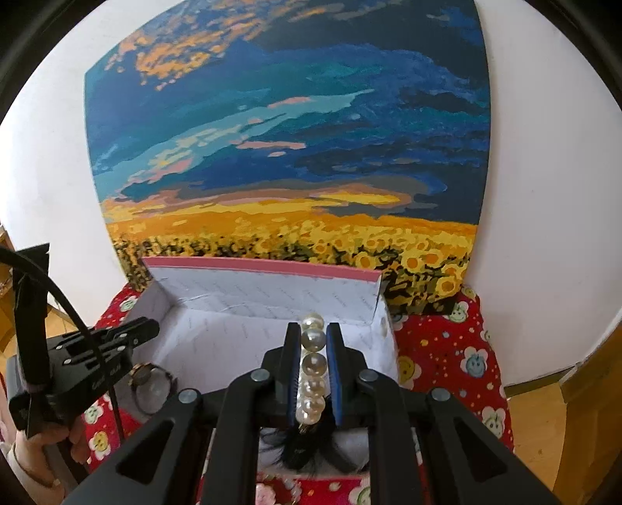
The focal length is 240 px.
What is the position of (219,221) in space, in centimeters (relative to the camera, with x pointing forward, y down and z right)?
(23.9, -5.1, -9.9)

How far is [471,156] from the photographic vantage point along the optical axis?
0.161m

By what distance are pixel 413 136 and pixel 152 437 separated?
0.240 m

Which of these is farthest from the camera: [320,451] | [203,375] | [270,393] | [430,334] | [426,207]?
[430,334]

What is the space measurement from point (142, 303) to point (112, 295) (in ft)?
1.383

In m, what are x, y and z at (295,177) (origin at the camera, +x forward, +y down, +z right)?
(0.203, -0.082, -0.015)

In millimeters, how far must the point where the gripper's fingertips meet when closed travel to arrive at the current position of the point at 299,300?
117

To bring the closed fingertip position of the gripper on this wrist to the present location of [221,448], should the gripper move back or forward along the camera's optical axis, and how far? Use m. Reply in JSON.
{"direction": "back", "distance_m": 0.086}

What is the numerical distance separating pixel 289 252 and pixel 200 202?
0.113 m

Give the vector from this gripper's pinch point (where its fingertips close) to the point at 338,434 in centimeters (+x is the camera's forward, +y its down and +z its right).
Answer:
(1.0, 8.1, 1.7)

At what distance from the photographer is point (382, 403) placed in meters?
0.062

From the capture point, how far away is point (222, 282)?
249 mm

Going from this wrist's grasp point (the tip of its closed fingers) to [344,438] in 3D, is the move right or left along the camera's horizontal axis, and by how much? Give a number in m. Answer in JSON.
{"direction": "right", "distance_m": 0.022}

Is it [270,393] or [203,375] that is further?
[203,375]

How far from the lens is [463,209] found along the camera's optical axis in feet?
0.622

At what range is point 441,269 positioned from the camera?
22.8 centimetres

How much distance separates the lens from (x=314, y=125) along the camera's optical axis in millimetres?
175

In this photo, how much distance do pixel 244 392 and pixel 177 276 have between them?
0.239 meters

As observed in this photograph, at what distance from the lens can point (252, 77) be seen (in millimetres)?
154

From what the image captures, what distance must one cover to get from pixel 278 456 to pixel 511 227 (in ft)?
1.147

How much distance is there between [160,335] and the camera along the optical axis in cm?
26.1

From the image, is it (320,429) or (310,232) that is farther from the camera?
(310,232)

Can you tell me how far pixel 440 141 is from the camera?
162 millimetres

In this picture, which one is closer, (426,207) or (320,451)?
(320,451)

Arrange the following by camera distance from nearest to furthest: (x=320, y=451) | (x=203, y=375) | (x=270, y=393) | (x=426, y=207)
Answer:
(x=270, y=393)
(x=320, y=451)
(x=426, y=207)
(x=203, y=375)

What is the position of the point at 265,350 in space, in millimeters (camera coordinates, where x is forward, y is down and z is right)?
(242, 87, -50)
